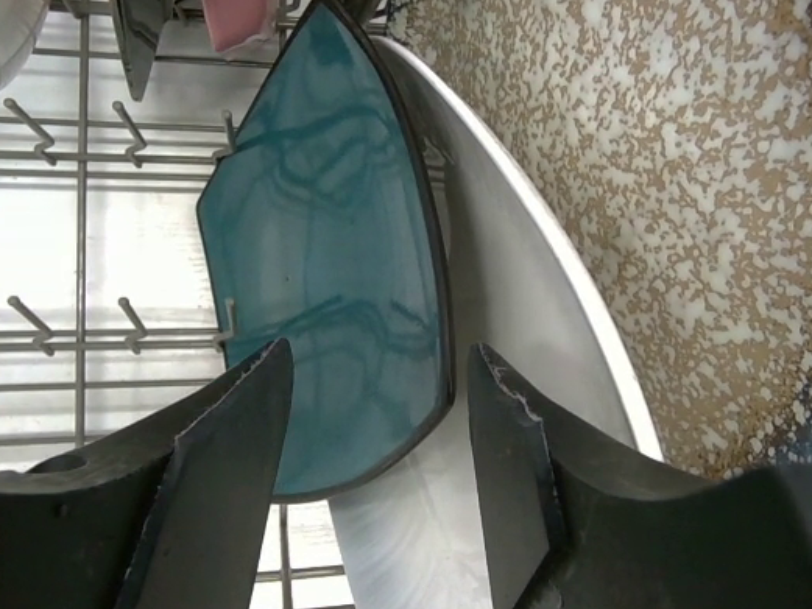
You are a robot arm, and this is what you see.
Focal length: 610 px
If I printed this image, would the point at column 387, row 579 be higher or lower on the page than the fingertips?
lower
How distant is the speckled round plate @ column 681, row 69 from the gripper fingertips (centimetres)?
11.9 cm
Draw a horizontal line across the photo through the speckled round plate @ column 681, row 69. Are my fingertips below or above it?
below
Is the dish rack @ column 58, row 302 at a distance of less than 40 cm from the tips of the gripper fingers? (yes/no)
yes
